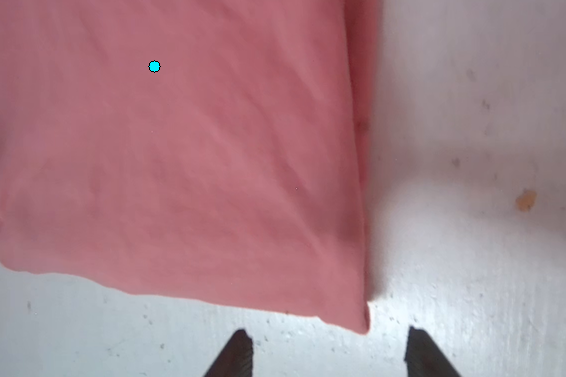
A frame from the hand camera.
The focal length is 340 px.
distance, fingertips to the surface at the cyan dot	5.1 in.
